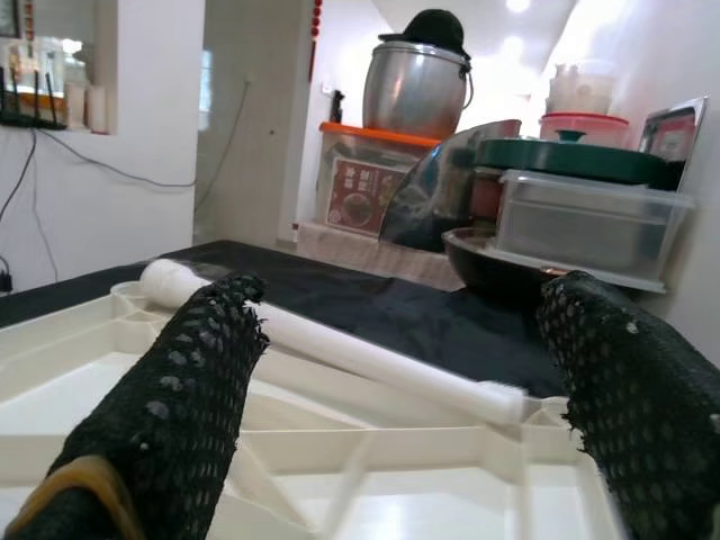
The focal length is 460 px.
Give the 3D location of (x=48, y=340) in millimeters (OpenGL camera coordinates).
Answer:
(-267, -64, -388)

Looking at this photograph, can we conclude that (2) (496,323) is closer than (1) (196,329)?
No

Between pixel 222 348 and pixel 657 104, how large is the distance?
40.95 inches

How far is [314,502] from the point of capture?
0.910ft

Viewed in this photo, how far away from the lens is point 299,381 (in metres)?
0.395

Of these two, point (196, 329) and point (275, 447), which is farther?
point (275, 447)

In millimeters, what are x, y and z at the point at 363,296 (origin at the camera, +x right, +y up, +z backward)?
(3, -47, -691)

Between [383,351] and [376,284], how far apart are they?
37.9 cm

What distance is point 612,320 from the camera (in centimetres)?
7.7

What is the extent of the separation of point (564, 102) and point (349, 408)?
1.199 m

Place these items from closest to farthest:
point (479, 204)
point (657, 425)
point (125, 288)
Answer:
point (657, 425)
point (125, 288)
point (479, 204)

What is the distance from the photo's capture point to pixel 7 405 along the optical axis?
315mm

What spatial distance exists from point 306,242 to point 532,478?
3.220 ft

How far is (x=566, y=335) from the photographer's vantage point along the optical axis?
0.288 ft

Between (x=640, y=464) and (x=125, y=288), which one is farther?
(x=125, y=288)

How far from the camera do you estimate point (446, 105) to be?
1184 mm

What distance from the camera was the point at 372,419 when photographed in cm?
37.1

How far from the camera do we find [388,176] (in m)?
1.162

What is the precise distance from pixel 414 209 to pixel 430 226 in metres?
0.059

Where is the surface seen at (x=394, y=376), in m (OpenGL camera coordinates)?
(0.027, -0.092, -0.378)

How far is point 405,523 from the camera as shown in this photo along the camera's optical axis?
0.275 meters

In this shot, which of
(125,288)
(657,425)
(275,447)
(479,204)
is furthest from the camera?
(479,204)

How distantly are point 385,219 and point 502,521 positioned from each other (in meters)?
0.916
